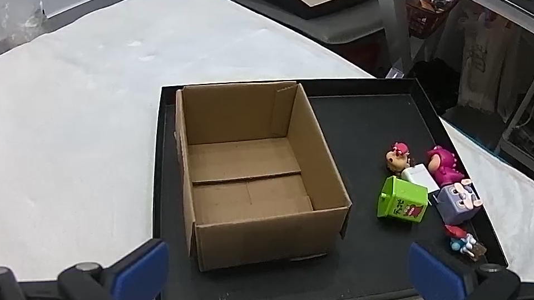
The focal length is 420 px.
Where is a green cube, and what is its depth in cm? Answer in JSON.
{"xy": [404, 200], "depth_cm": 47.4}
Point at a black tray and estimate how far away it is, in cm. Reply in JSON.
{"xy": [364, 115], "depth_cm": 63.3}
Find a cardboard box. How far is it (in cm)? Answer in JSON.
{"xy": [265, 193], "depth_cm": 50.4}
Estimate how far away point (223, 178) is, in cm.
50.8
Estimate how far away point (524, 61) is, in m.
0.824
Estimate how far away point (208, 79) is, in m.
0.668
